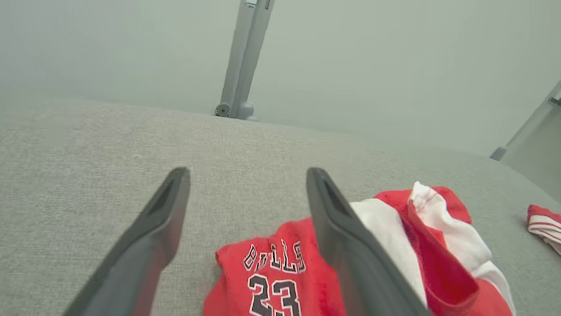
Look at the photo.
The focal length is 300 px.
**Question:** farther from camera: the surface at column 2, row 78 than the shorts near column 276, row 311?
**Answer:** Yep

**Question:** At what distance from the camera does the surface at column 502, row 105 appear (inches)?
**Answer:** 39.1 inches

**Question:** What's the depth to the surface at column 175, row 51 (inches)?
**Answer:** 24.6 inches

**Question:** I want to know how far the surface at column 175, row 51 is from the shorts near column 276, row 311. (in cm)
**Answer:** 60.1 centimeters

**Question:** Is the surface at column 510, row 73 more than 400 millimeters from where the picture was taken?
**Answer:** Yep

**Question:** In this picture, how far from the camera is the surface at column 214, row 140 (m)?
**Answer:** 0.351 meters

